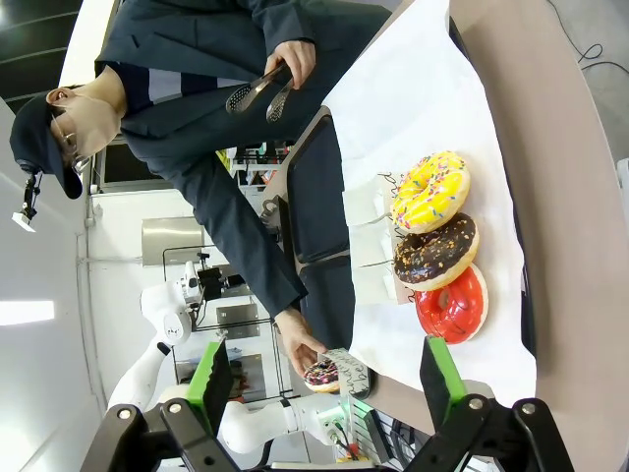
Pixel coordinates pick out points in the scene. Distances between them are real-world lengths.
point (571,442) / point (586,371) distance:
72mm
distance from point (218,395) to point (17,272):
3145mm
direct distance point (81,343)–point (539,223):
4096mm
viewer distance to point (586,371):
220mm
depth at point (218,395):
116mm
